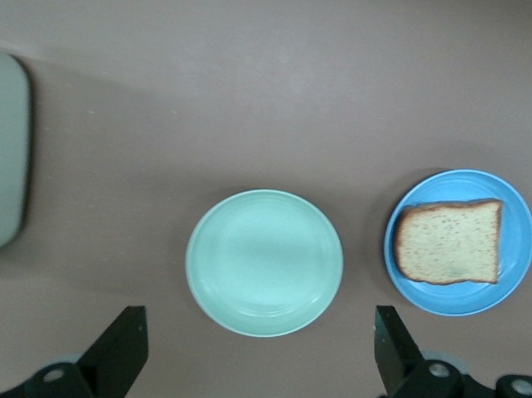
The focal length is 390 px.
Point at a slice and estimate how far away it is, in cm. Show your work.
Pixel: (446, 240)
Endpoints: (394, 241), (498, 241)
Span in pixels = 498 - 394 = 104 px
True span ≈ 14.1 cm
Distance = focal length · true span / span in pixels = 390 · 14.1 / 104 = 52.9 cm
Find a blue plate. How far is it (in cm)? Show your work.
Pixel: (464, 298)
Endpoints: (459, 170), (459, 315)
Span in pixels = 315 - 170 = 145 px
True span ≈ 19.9 cm
Distance = focal length · true span / span in pixels = 390 · 19.9 / 145 = 53.5 cm
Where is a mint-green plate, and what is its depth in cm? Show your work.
Pixel: (265, 255)
Endpoints: (186, 263), (342, 263)
Span in pixels = 342 - 186 = 156 px
True span ≈ 20.3 cm
Distance = focal length · true span / span in pixels = 390 · 20.3 / 156 = 50.8 cm
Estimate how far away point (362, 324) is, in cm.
54.0
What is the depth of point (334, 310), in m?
0.536
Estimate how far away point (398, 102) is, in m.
0.503
